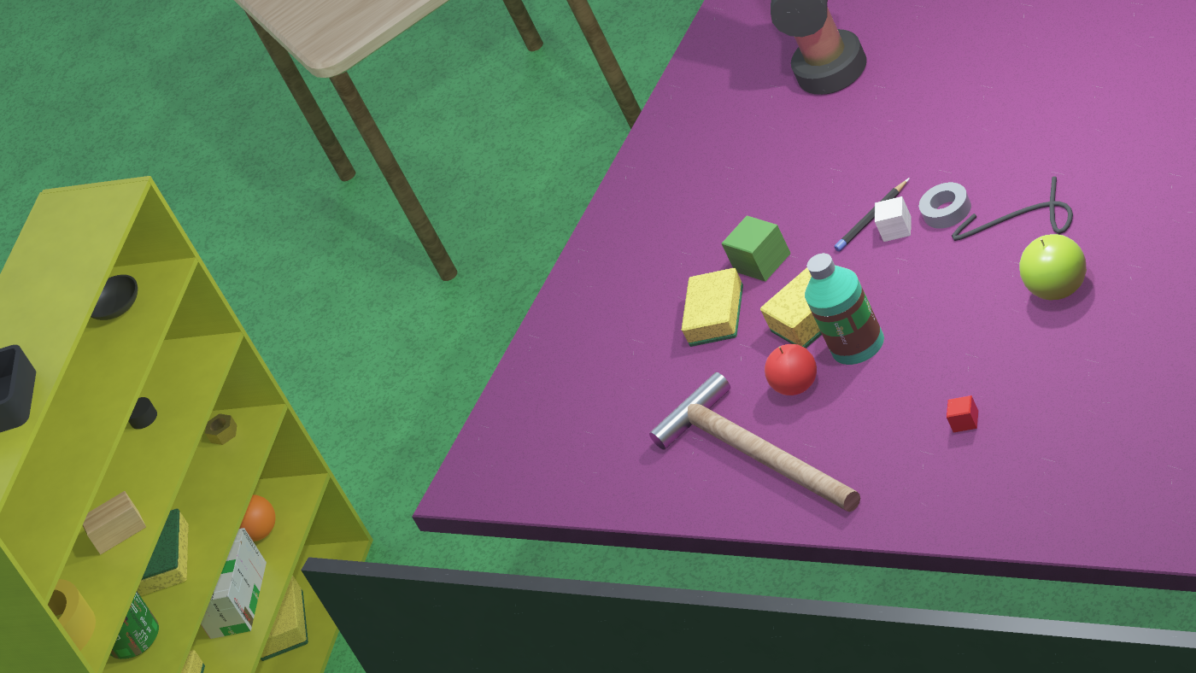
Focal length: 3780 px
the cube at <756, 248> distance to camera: 4.56 metres.
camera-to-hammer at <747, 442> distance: 4.36 metres.
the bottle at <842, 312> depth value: 4.37 metres.
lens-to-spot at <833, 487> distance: 4.25 metres.
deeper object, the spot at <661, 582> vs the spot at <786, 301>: The spot at <661, 582>.
